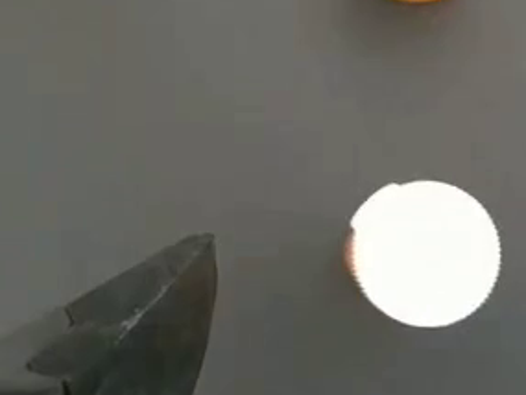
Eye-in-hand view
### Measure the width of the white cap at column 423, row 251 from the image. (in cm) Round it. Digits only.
3

